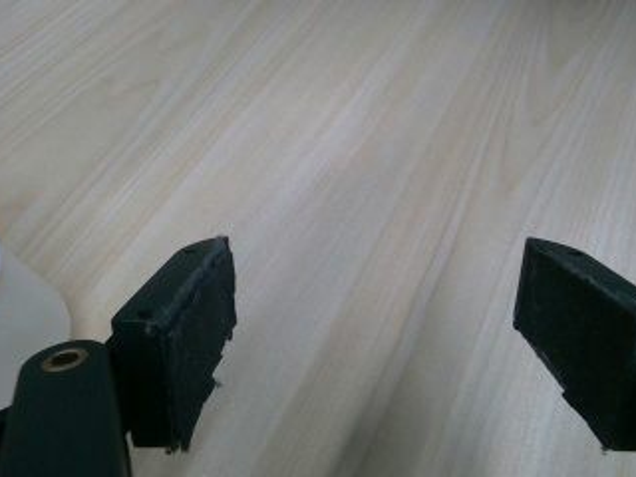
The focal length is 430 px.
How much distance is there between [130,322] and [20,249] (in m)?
0.137

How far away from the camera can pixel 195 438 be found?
0.136 m

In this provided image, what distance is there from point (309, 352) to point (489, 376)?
61 millimetres

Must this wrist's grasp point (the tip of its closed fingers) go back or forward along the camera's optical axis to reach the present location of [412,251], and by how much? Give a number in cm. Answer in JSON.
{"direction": "forward", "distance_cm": 4.9}

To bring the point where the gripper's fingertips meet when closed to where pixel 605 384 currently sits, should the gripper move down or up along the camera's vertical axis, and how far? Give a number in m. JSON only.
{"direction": "down", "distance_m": 0.017}

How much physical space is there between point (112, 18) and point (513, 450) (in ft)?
0.888

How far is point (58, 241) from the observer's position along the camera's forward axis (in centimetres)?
17.1

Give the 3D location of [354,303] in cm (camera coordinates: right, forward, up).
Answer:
(1.3, 15.4, -2.3)

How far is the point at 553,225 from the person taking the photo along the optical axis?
6.46 inches

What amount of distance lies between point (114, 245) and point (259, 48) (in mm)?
121

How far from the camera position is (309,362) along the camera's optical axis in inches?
5.71

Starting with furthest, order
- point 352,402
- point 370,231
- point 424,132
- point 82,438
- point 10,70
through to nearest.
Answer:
point 10,70
point 424,132
point 370,231
point 352,402
point 82,438

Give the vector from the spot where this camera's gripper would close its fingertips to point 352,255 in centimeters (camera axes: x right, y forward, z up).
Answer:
(-0.2, 5.0, 0.1)

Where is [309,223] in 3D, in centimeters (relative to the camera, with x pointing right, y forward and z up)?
(-0.3, 17.0, 0.6)

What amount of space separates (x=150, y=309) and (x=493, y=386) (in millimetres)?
115

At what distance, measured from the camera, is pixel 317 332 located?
0.149 metres

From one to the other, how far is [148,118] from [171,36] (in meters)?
0.056

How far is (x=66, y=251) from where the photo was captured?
16.9cm

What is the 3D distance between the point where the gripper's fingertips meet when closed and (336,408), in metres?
0.054

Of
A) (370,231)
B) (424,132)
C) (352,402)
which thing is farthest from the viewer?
(424,132)

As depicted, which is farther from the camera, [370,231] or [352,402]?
[370,231]

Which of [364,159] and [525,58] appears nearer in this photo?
[364,159]

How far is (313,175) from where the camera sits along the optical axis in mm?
180

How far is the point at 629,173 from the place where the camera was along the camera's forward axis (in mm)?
174

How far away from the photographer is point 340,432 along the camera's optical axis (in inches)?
5.29

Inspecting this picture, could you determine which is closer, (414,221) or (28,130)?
(414,221)

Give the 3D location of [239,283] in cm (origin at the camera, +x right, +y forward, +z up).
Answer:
(-2.8, 15.9, -1.6)
